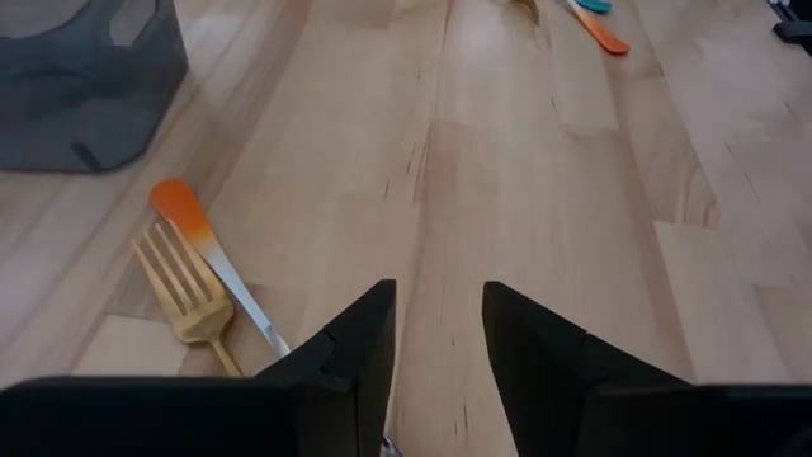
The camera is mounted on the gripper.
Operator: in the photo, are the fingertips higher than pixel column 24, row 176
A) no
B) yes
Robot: A
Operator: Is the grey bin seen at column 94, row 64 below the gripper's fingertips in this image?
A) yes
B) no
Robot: B
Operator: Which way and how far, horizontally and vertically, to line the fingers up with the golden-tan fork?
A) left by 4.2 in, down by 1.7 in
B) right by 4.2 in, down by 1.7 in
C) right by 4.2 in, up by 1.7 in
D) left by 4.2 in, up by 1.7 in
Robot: A
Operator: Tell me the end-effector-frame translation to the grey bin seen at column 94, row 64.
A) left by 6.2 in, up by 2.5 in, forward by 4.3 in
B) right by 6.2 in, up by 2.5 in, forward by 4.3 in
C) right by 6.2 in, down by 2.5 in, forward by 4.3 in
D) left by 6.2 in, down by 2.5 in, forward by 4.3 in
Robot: A
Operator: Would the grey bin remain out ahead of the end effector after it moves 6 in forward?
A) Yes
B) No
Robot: B
